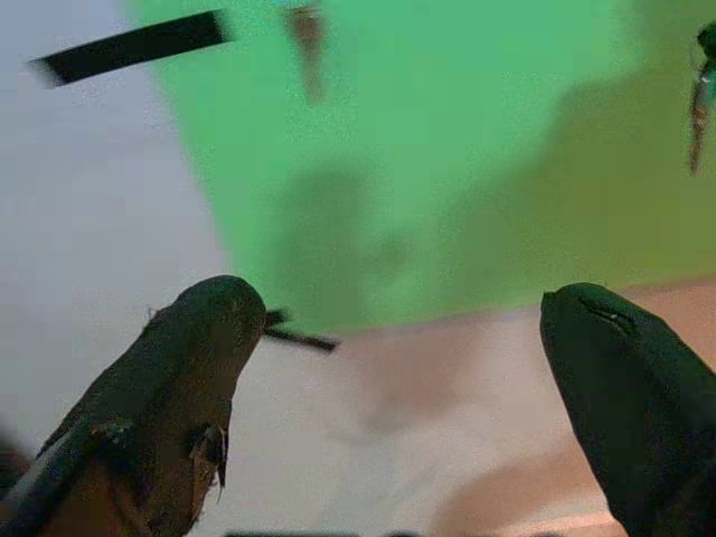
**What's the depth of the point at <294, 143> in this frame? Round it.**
Looks like 28 cm.

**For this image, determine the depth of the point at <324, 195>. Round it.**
It's roughly 30 cm from the lens.

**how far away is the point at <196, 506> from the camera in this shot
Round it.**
The camera is 7 cm from the point at <196, 506>.

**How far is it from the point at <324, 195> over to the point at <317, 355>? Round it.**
Just about 15 cm.

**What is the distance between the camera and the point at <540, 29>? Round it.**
Estimated at 25 cm.

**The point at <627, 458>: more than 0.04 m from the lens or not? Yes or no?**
yes

